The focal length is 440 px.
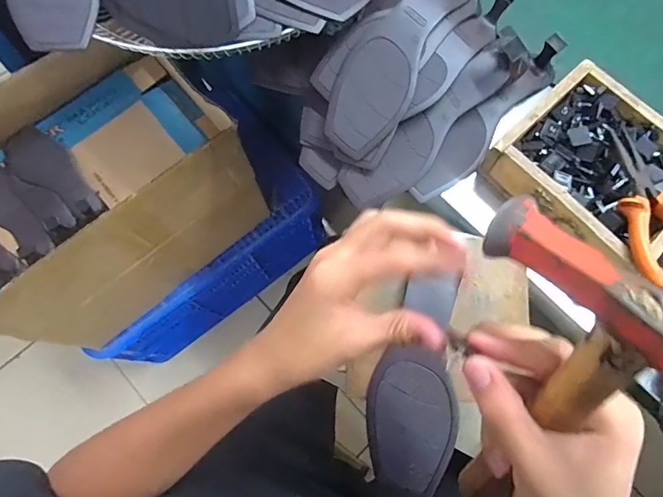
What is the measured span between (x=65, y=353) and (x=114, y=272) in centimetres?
69.5

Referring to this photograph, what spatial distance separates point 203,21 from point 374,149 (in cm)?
20.4

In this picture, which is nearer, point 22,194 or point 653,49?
point 653,49

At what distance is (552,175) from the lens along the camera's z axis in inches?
16.56

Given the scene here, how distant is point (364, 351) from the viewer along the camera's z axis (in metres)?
0.275

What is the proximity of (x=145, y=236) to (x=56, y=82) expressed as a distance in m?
0.297

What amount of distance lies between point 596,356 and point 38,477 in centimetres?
38.4

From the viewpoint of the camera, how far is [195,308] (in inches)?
40.25

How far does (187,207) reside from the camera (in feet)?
2.465

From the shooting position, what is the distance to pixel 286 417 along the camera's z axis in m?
0.554

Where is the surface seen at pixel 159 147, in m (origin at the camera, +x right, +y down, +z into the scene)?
(-0.287, -0.172, 0.764)

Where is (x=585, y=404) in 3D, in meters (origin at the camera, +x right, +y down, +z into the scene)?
(0.120, 0.073, 0.202)

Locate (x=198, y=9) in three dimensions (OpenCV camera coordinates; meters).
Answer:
(-0.123, -0.225, 0.419)

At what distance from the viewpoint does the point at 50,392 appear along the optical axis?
1284 mm

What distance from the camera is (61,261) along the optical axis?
654 millimetres

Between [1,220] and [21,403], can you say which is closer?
[1,220]

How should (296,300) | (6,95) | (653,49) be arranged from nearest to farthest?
(296,300), (653,49), (6,95)

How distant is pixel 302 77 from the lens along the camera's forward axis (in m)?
0.496

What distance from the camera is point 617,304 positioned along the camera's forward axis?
6.70 inches

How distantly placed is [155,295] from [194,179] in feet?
1.046

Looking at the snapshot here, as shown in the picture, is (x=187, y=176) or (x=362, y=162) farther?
(x=187, y=176)

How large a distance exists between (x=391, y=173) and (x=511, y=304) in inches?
7.18

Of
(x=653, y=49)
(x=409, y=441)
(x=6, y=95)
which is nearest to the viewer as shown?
(x=409, y=441)
